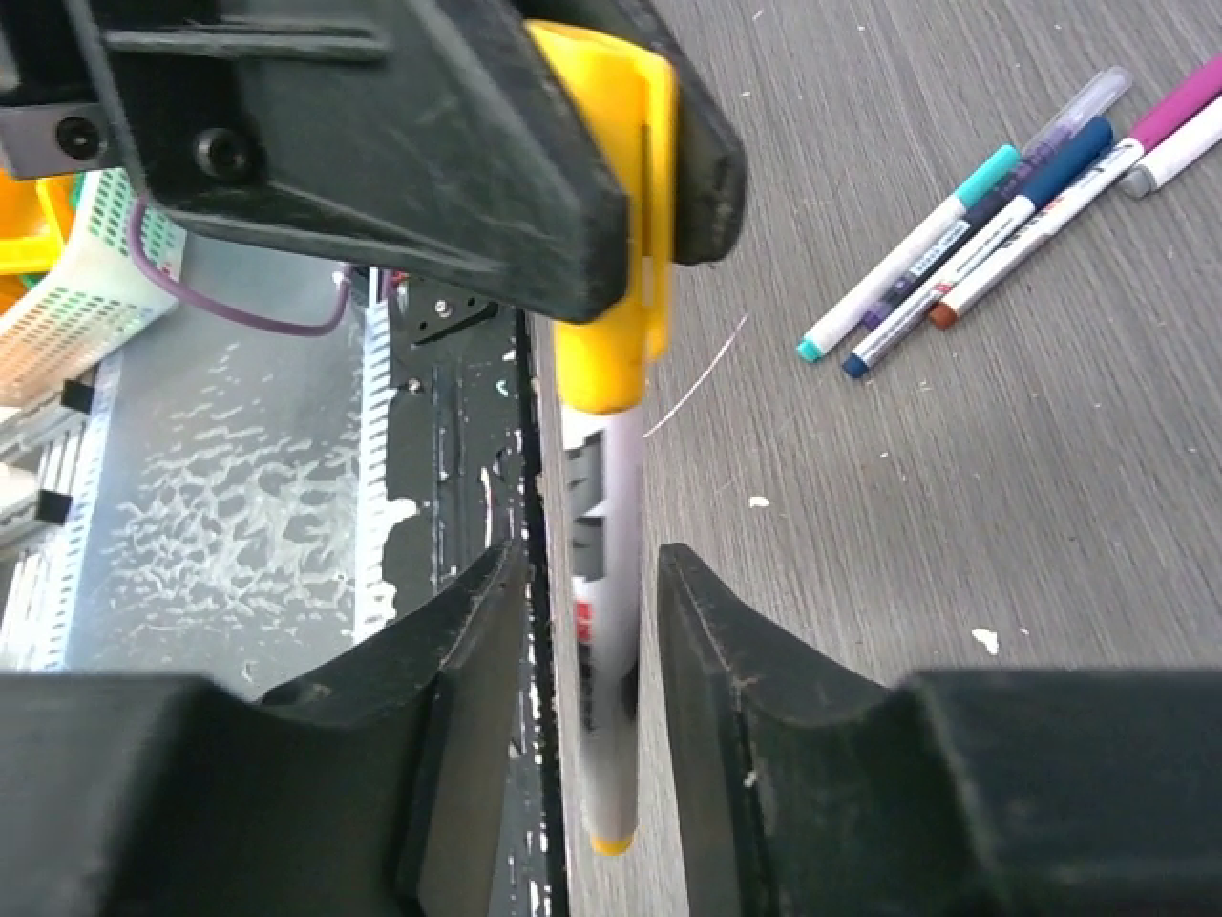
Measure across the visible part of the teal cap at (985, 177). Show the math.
Actual size ~ 3.0 cm
Edges: (962, 201), (1014, 148)
Size in the image = sqrt((1014 - 962)**2 + (201 - 148)**2) = 74 px
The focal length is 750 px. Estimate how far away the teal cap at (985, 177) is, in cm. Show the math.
Distance = focal length * actual size / size in the image = 750 * 3.0 / 74 = 30.4 cm
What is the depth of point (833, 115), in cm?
38.2
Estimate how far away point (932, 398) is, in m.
0.311
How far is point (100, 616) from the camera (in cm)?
59.5
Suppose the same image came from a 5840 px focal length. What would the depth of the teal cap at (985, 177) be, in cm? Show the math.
Distance = focal length * actual size / size in the image = 5840 * 3.0 / 74 = 236.8 cm
